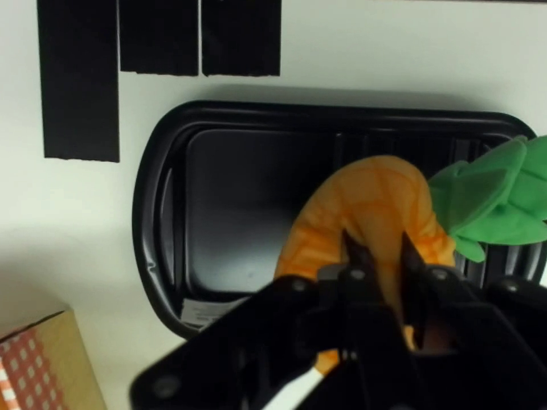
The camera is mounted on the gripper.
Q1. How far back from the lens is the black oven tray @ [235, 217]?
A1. 286 mm

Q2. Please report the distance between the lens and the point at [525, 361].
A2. 81 mm

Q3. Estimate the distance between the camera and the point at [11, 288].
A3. 304 mm

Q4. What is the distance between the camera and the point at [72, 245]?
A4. 296 mm

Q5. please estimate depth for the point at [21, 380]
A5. 218 mm

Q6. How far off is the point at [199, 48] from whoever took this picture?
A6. 268 mm

